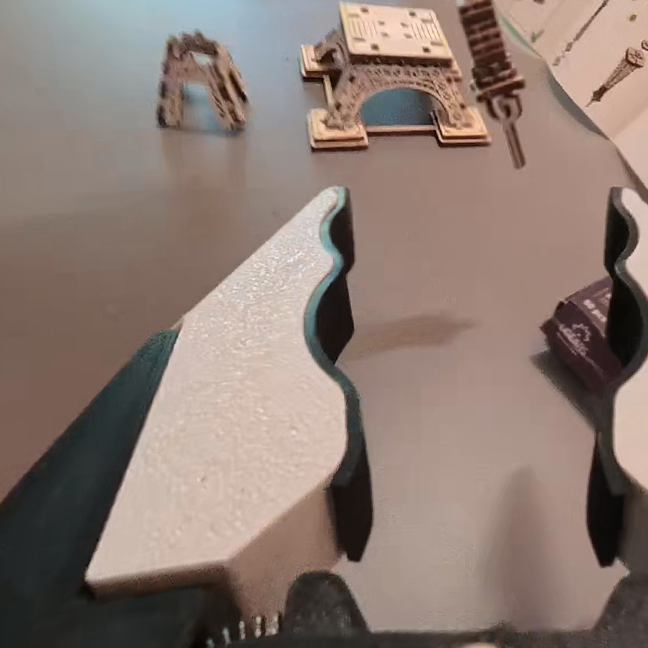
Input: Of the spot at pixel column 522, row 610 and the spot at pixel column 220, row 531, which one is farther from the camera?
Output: The spot at pixel column 522, row 610
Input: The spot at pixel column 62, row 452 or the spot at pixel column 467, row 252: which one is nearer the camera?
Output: The spot at pixel column 62, row 452
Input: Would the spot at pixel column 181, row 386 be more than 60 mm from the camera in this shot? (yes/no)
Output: Yes
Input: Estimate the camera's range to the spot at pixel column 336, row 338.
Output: 109 mm
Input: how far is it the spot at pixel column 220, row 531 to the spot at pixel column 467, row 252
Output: 189 mm
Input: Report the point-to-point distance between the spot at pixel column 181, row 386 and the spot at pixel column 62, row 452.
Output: 14 mm
